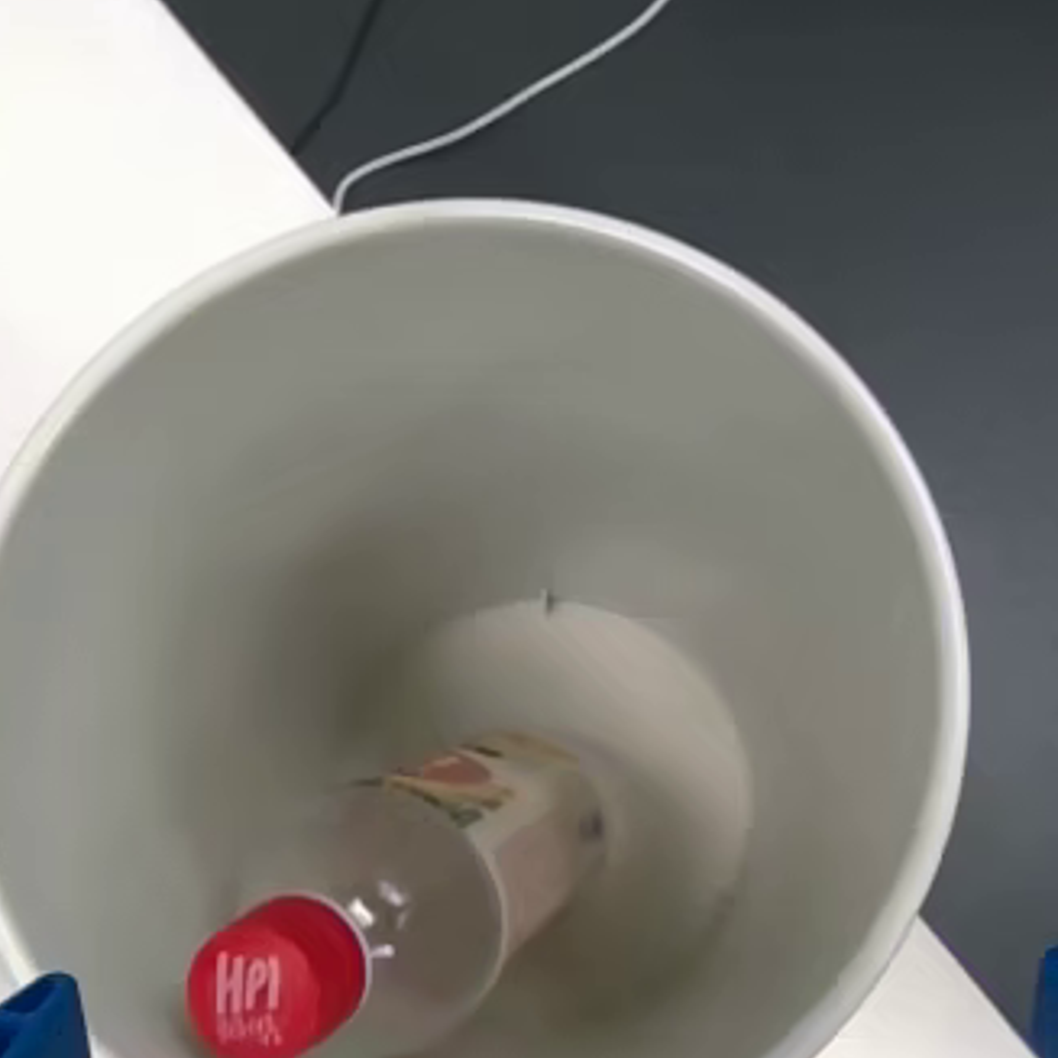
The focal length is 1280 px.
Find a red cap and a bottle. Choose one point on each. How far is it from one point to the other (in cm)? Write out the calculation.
Red cap: at (270, 985), depth: about 25.5 cm
Bottle: at (393, 914), depth: about 28.8 cm
Difference in the image plane: about 2.1 cm
Depth difference = 28.8 - 25.5 = 3.3 cm
Total distance = sqrt(difference in the image plane^2 + depth difference^2) = sqrt(2.1^2 + 3.3^2) = 3.9 cm
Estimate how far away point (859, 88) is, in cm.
140.3
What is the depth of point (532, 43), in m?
1.459
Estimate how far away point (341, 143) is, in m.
1.442
